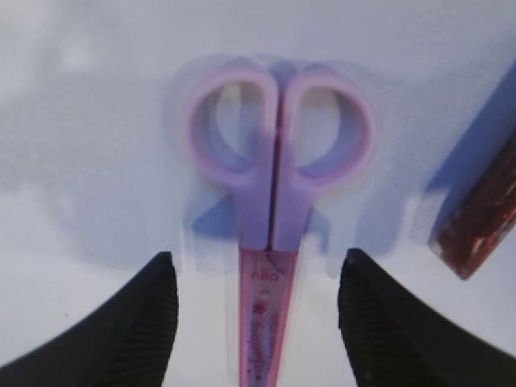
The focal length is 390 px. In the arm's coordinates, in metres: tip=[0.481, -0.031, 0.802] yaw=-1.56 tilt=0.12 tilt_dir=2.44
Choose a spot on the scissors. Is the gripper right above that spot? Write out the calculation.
Scissors: pixel (278, 201)
Where the gripper would land: (256, 258)
Error right in the picture ≈ 0.006 m
Error up in the picture ≈ 0.020 m
Picture right, in the arm's axes = (cos(yaw), sin(yaw)) = (cos(-1.56), sin(-1.56)) = (0.011, -1.000)
Picture up, in the arm's axes = (-sin(yaw), cos(yaw)) = (1.000, 0.011)
Move = error right × picture right + error up × picture up = 0.006 × (0.011, -1.000) + 0.020 × (1.000, 0.011) = (0.020, -0.006) m
New position = tip + move = (0.481, -0.031) + (0.020, -0.006) = (0.501, -0.037) m
Distance to move = √(0.020² + (-0.006)²) = 0.021 m
Lined up (within 0.02 m)? 0.021 ≥ 0.02, so no
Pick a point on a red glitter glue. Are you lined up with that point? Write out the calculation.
Red glitter glue: pixel (480, 222)
Where the gripper would land: (256, 258)
Error right in the picture ≈ 0.061 m
Error up in the picture ≈ 0.019 m
Picture right, in the arm's axes = (cos(yaw), sin(yaw)) = (cos(-1.56), sin(-1.56)) = (0.011, -1.000)
Picture up, in the arm's axes = (-sin(yaw), cos(yaw)) = (1.000, 0.011)
Move = error right × picture right + error up × picture up = 0.061 × (0.011, -1.000) + 0.019 × (1.000, 0.011) = (0.020, -0.061) m
New position = tip + move = (0.481, -0.031) + (0.020, -0.061) = (0.501, -0.092) m
Distance to move = √(0.020² + (-0.061)²) = 0.064 m
Lined up (within 0.02 m)? 0.064 ≥ 0.02, so no
